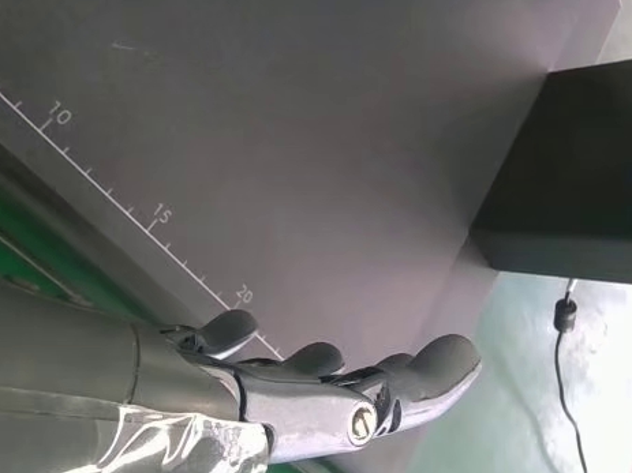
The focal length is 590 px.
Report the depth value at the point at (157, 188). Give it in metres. 0.218m
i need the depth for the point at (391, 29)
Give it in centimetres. 29.7cm
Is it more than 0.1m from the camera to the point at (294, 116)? yes
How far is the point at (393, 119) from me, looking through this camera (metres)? 0.301m
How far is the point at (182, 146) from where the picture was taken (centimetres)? 22.3cm
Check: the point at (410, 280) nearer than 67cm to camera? yes
